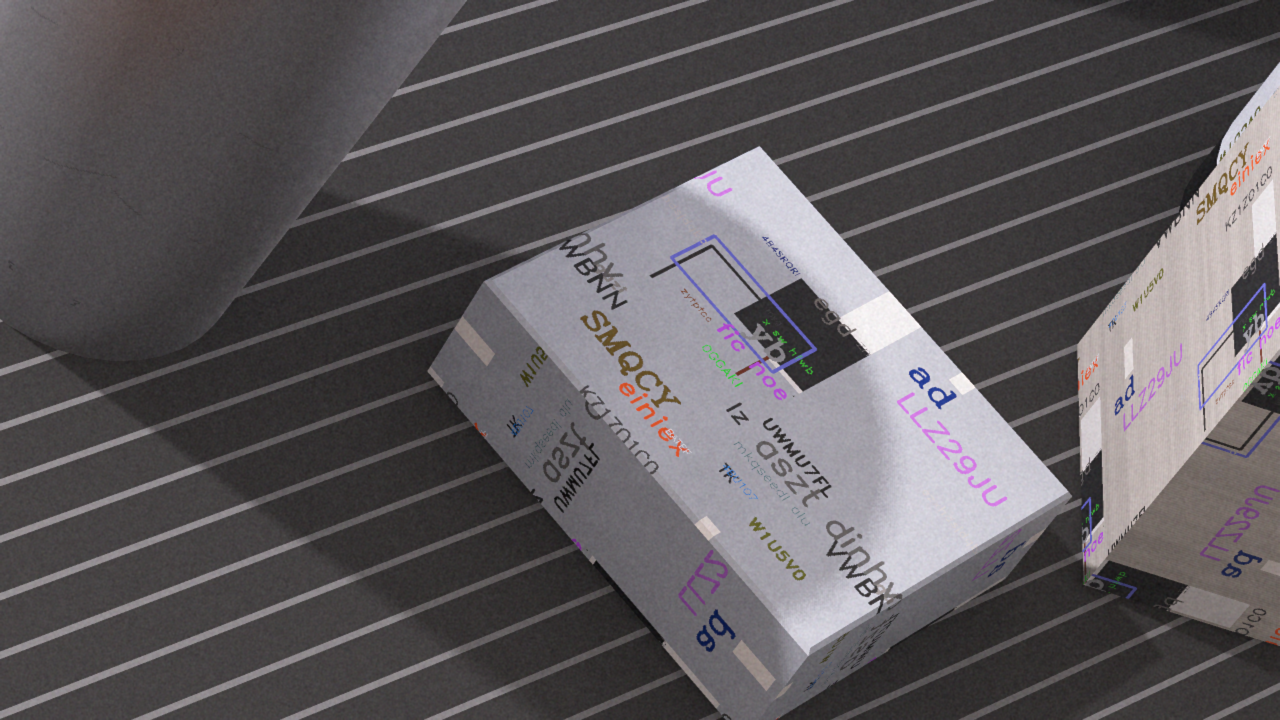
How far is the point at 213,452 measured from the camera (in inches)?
30.94

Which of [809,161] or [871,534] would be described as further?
[809,161]

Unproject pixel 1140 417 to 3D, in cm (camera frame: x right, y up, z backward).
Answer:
(8.7, -1.0, -84.6)

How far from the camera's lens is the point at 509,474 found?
809 millimetres

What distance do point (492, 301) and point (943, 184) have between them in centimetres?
13.0

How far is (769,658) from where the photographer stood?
0.783 m

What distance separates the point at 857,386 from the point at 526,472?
0.058 meters

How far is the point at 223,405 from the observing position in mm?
793

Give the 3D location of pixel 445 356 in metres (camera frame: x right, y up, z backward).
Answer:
(-0.032, 0.001, -0.810)

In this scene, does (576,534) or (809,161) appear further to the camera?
(809,161)

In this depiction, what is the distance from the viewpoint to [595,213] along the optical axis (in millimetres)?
855

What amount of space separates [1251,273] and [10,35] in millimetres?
216

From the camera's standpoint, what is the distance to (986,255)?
891 millimetres

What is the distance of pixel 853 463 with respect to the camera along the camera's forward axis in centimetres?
80.6

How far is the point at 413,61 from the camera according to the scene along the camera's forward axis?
2.436 feet

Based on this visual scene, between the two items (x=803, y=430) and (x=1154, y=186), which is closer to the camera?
(x=803, y=430)

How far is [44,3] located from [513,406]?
0.376ft

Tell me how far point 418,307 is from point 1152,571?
0.447ft

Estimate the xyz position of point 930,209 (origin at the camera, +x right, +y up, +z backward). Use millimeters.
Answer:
(53, 28, -892)

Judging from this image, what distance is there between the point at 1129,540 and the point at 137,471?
0.177 meters

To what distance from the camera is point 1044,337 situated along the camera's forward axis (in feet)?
2.899
